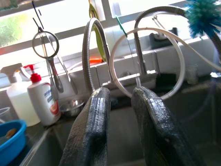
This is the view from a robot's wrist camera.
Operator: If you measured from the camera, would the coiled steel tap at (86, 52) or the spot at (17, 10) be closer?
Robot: the coiled steel tap at (86, 52)
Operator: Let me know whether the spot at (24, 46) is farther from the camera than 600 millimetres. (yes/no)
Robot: no
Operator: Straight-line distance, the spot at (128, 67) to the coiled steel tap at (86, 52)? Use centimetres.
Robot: 23.6 centimetres
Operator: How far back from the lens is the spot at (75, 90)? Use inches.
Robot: 18.7 inches
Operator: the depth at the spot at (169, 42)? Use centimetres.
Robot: 46.6 centimetres
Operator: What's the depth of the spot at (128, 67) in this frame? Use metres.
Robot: 0.470 metres
